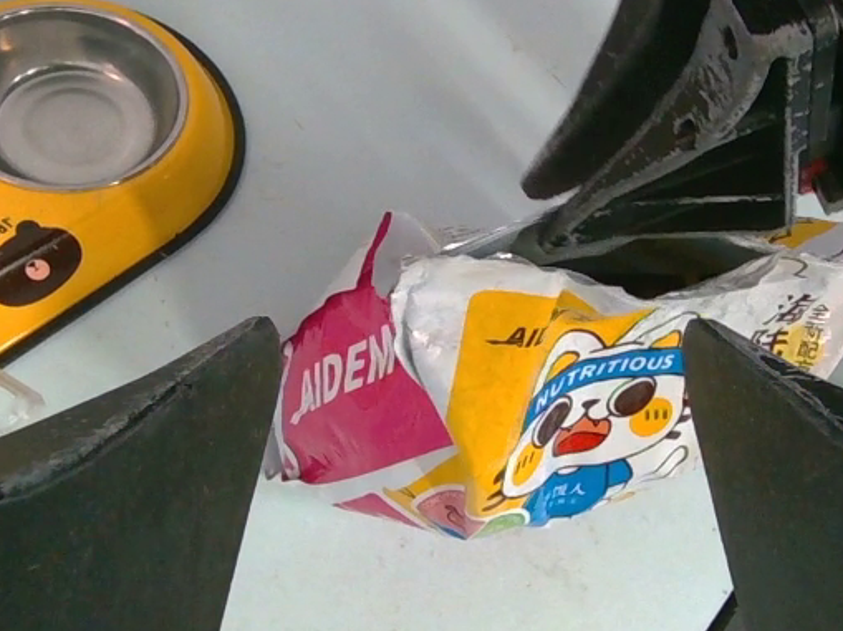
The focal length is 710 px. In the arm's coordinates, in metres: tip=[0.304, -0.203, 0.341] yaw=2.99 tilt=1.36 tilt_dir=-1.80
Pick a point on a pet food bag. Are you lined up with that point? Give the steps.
Pet food bag: pixel (482, 413)
Spot straight below the gripper: (304, 509)
Error right in the picture: about 0.043 m
Error up in the picture: about 0.013 m
Picture right, in the arm's axes = (cos(yaw), sin(yaw)) = (cos(2.99), sin(2.99)) = (-0.989, 0.151)
Picture up, in the arm's axes = (-sin(yaw), cos(yaw)) = (-0.151, -0.989)
Move = error right * picture right + error up * picture up = 0.043 * (-0.989, 0.151) + 0.013 * (-0.151, -0.989) = (-0.044, -0.006) m
Goal = tip + move = (0.304, -0.203) + (-0.044, -0.006) = (0.260, -0.209) m
Length of the move = sqrt((-0.044)^2 + (-0.006)^2) = 0.044 m
Lined up (within 0.02 m)? 0.044 >= 0.02, so no
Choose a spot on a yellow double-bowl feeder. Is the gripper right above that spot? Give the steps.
Yellow double-bowl feeder: pixel (14, 148)
Spot straight below the gripper: (304, 509)
Error right in the picture: about -0.207 m
Error up in the picture: about 0.210 m
Picture right, in the arm's axes = (cos(yaw), sin(yaw)) = (cos(2.99), sin(2.99)) = (-0.989, 0.151)
Picture up, in the arm's axes = (-sin(yaw), cos(yaw)) = (-0.151, -0.989)
Move = error right * picture right + error up * picture up = -0.207 * (-0.989, 0.151) + 0.210 * (-0.151, -0.989) = (0.173, -0.239) m
Goal = tip + move = (0.304, -0.203) + (0.173, -0.239) = (0.477, -0.442) m
Length of the move = sqrt(0.173^2 + (-0.239)^2) = 0.295 m
Lined up (within 0.02 m)? 0.295 >= 0.02, so no
